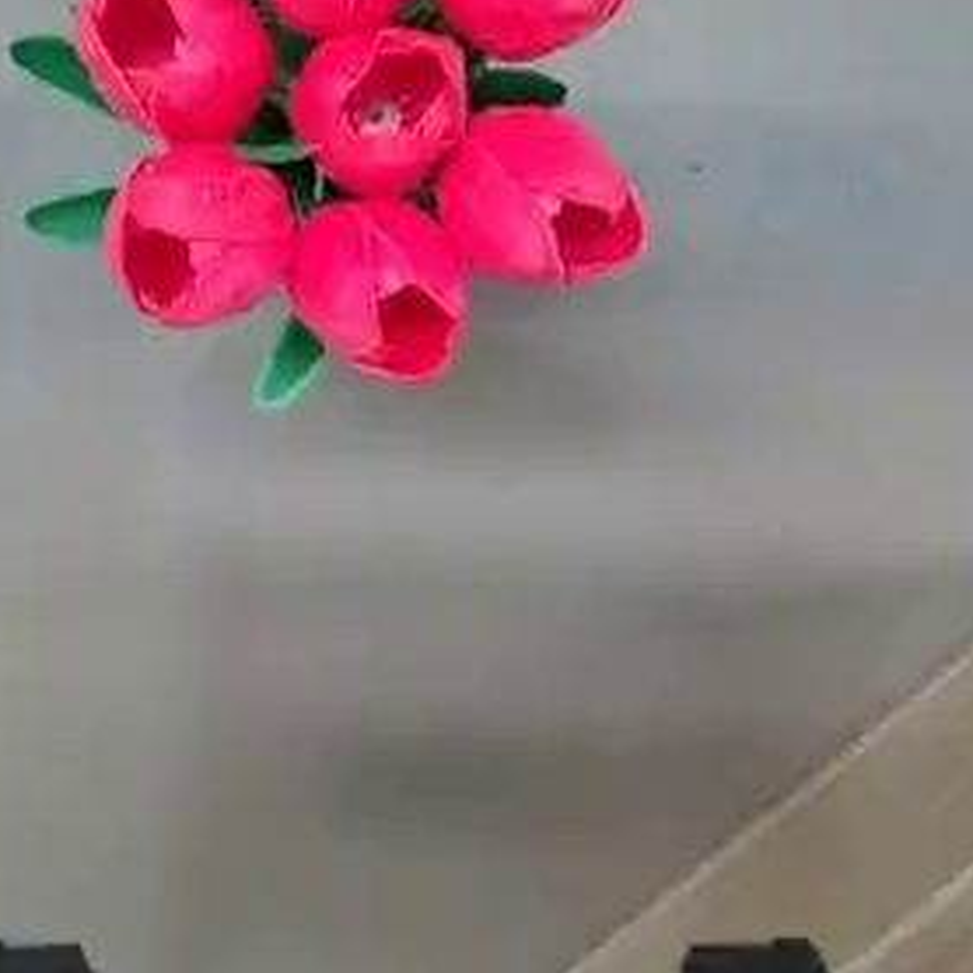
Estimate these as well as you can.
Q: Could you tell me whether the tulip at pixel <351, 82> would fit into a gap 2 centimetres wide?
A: no
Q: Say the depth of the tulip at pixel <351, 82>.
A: 23.9 centimetres
